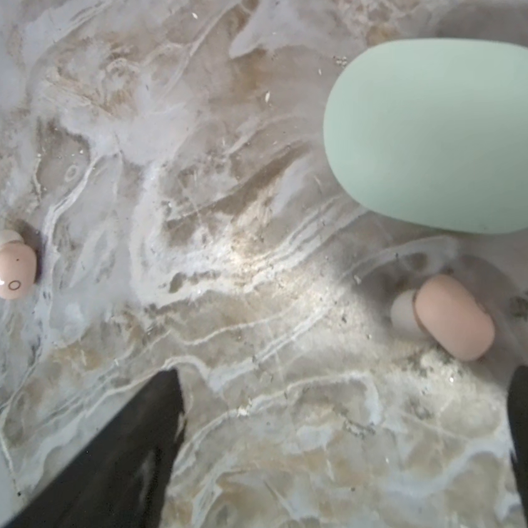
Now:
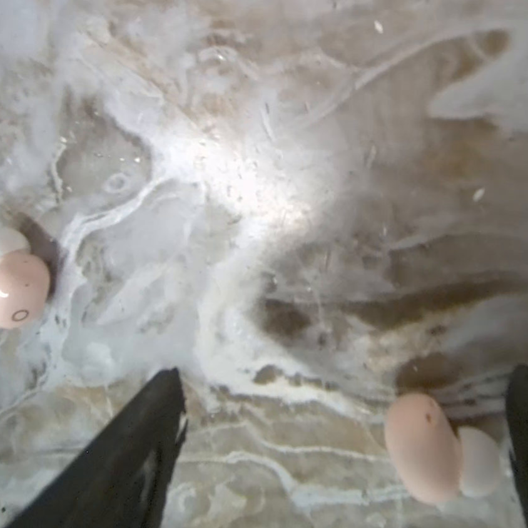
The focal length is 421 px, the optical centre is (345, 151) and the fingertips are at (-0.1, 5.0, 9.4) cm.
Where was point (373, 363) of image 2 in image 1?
[237, 243]
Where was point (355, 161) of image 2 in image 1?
[199, 103]
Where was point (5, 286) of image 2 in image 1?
[3, 262]
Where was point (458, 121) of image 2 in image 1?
[246, 55]
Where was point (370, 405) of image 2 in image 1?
[241, 279]
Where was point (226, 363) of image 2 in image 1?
[151, 284]
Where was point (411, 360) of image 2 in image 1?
[258, 231]
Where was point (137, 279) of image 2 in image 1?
[90, 240]
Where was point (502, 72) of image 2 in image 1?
[260, 17]
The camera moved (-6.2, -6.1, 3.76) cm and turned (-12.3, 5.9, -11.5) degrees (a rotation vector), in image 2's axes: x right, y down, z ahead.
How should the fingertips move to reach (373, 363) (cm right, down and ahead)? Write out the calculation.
Match in image 1: (237, 243)
Lens distortion: small
Without the rotation = (237, 243) rotated by (12.3, -5.9, 11.5) degrees = (184, 125)
Shift in y = 125 − 363 = -238 px
Pixels from centre = 125 − 151 = -26 px
Depth = (focal length × move down − pixels from centre × move ahead) ÷ shift = (421 × (-6.1) − (-26) × 3.76) ÷ (-238) = (-2568.1 − (-97.76)) ÷ (-238) = -2470.34 ÷ (-238) = 10.4 cm
Right of the camera ≈ 0.7 cm
Down from the camera ≈ 4.9 cm
Offset = (right, down, depth) − fingertips = (0.7, 4.9, 10.4) − (-0.1, 5.0, 9.4) = (0.8, -0.1, 1.0) cm
Between the fingers? maybe
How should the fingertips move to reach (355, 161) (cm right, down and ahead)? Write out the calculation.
Match in image 1: (199, 103)
Lens distortion: small
Without the rotation = (199, 103) rotated by (12.3, -5.9, 11.5) degrees = (162, -33)
Shift in y = -33 − 161 = -194 px
Pixels from centre = -33 − 151 = -184 px
Depth = (focal length × move down − pixels from centre × move ahead) ÷ shift = (421 × (-6.1) − (-184) × 3.76) ÷ (-194) = (-2568.1 − (-691.84)) ÷ (-194) = -1876.26 ÷ (-194) = 9.7 cm
Right of the camera = (x − centre x) × depth ÷ focal length = (355 − 345) × 9.7 ÷ 421 = 0.2 cm
Down from the camera = (y − centre y) × depth ÷ focal length = (161 − 151) × 9.7 ÷ 421 = 0.2 cm
Offset = (right, down, depth) − fingertips = (0.2, 0.2, 9.7) − (-0.1, 5.0, 9.4) = (0.3, -4.8, 0.3) cm
Between the fingers? no
